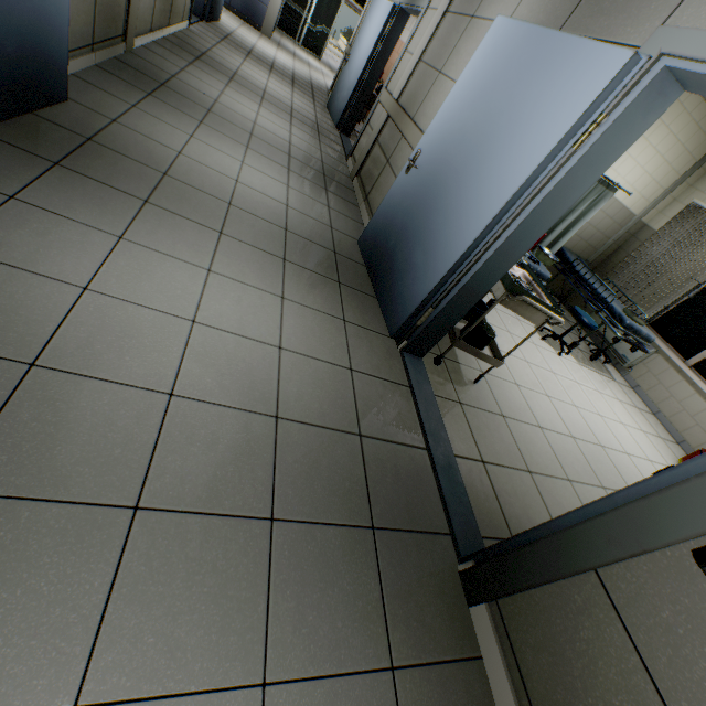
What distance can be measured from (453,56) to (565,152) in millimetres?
2463

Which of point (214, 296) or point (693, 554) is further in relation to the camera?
point (214, 296)

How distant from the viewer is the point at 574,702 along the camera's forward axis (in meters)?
1.23

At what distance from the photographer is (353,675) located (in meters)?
1.25

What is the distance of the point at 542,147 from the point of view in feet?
6.48

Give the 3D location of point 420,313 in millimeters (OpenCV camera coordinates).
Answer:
(512, -296, 2664)

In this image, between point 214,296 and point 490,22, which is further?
point 490,22

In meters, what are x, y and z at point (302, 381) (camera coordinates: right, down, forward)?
(-0.29, 0.16, 2.06)

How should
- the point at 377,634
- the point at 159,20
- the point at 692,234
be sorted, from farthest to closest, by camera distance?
the point at 692,234 → the point at 159,20 → the point at 377,634

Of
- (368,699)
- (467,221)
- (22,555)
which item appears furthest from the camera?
(467,221)

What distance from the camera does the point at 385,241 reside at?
324 cm

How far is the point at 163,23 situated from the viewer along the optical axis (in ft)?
16.4

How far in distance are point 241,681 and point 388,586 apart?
67cm

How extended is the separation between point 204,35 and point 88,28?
4502 mm

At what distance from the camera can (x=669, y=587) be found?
1111 millimetres

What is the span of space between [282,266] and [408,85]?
3347mm

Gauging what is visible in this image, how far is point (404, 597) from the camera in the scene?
1532 millimetres

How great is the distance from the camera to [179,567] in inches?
47.2

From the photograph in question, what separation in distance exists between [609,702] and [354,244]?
11.7 ft

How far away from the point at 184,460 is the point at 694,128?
7.86 metres

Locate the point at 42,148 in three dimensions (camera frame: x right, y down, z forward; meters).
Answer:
(-1.95, -1.29, 2.22)

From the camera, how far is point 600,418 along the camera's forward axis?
414 centimetres

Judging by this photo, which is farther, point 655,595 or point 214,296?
point 214,296
